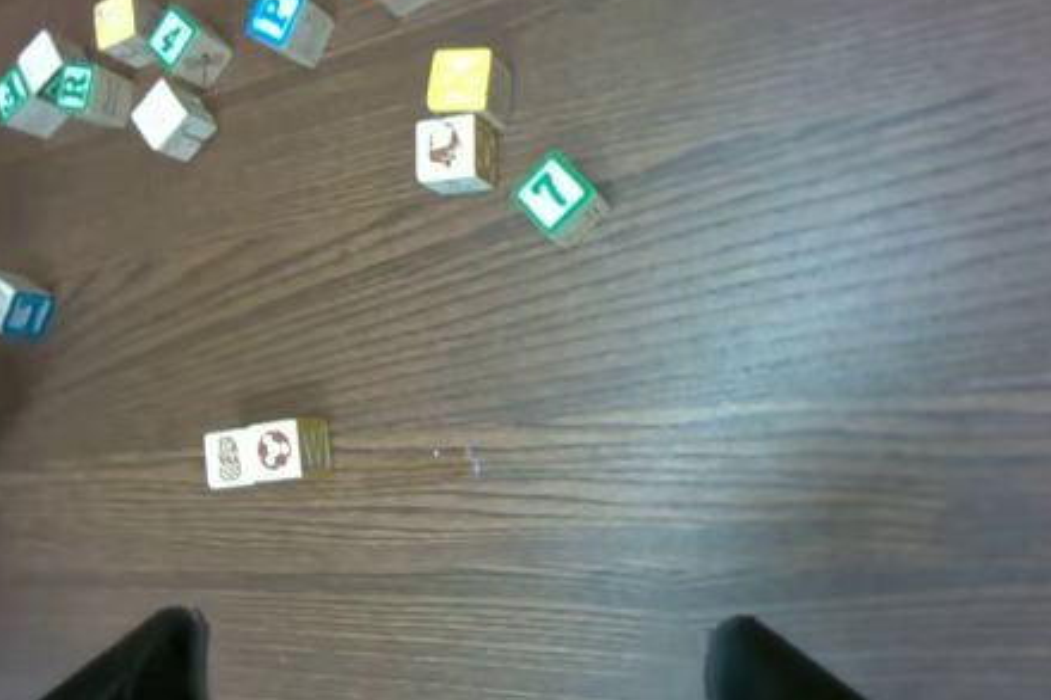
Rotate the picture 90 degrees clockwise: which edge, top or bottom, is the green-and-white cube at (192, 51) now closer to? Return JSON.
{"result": "top"}
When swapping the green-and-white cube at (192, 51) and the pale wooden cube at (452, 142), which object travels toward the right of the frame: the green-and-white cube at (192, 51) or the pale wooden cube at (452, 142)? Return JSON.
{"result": "the green-and-white cube"}
